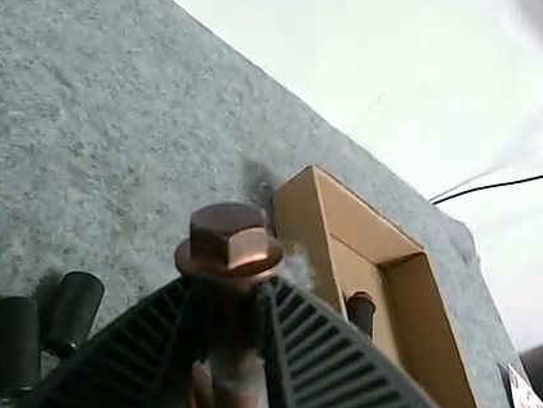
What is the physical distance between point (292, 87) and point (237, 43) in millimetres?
80

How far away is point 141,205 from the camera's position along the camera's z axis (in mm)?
300

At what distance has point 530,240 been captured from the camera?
0.94m

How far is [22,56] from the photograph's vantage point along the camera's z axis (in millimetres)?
287

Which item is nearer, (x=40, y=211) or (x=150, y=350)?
(x=150, y=350)

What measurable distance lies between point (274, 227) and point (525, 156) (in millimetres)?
485

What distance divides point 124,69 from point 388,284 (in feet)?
0.92

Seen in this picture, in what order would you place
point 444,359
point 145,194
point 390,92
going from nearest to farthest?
point 145,194 → point 444,359 → point 390,92

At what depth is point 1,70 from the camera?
0.27 meters

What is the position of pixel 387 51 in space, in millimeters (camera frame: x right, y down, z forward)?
(111, -147, 569)

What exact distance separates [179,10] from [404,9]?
0.674ft

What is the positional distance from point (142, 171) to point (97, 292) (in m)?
0.10

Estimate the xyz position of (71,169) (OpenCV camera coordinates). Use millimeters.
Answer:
(-95, -16, 271)

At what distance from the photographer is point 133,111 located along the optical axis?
34.0 centimetres

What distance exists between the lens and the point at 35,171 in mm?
253

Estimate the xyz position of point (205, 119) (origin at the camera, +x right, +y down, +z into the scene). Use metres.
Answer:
(-0.046, -0.060, 0.407)

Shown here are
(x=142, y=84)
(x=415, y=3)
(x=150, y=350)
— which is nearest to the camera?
(x=150, y=350)

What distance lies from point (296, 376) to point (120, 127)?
25.1 cm

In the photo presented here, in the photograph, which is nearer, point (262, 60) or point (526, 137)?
point (262, 60)

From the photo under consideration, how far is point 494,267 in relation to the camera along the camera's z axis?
0.98 m

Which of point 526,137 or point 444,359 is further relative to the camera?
point 526,137

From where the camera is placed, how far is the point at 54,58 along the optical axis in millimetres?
307

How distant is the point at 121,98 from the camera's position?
0.34m
